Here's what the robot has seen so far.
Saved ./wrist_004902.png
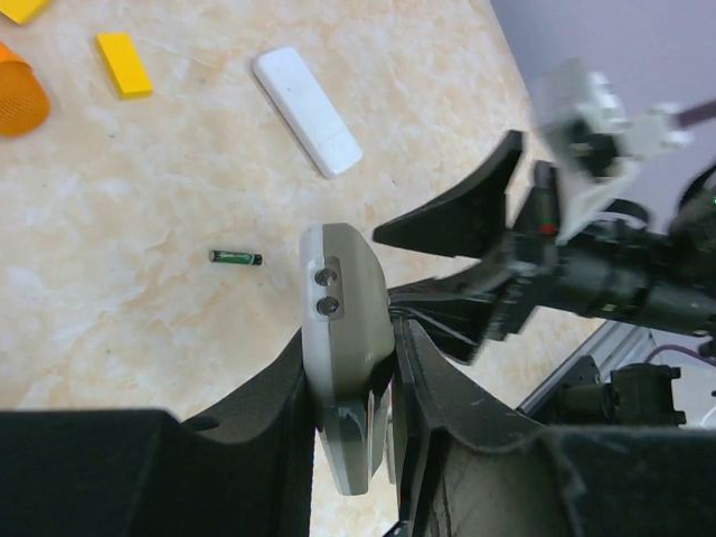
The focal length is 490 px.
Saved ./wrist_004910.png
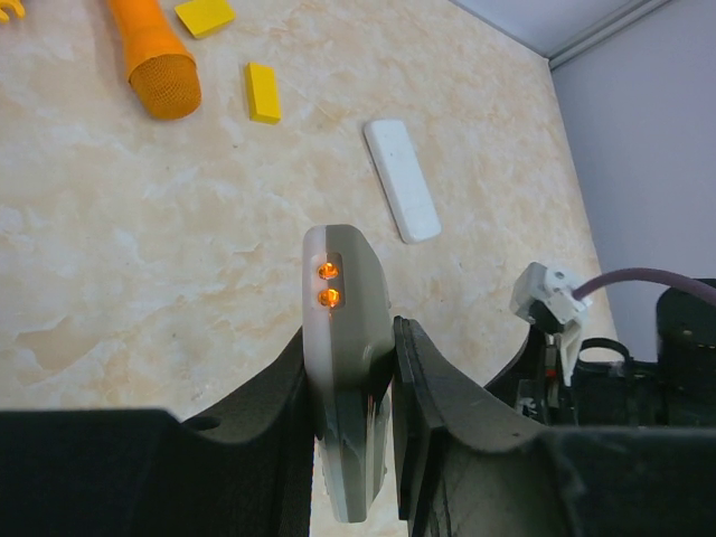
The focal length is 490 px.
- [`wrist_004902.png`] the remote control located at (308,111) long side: 13.3 cm
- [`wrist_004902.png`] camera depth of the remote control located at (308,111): 47.2 cm
